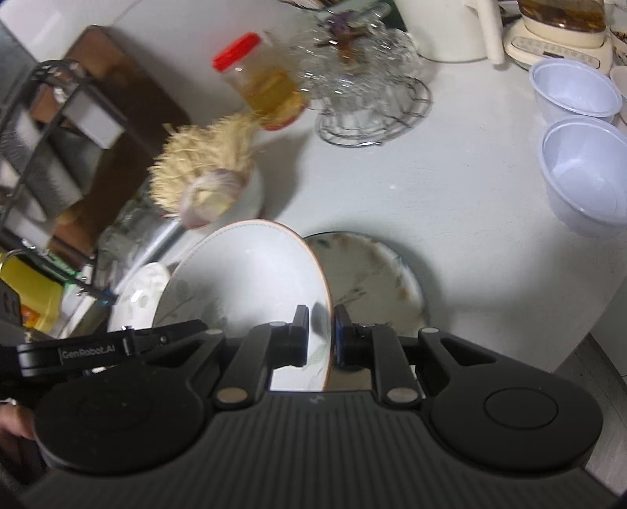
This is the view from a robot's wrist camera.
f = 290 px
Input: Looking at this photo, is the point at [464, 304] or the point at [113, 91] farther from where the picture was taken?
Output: the point at [113, 91]
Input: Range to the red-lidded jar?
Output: 0.412 metres
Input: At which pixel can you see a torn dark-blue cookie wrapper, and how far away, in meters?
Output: not visible
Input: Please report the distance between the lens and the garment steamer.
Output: can't see any garment steamer
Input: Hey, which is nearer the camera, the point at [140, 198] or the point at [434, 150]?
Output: the point at [434, 150]
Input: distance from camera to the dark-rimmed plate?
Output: 0.230 metres
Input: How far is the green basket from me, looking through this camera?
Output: not found
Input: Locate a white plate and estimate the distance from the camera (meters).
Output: [243, 282], 0.206 metres
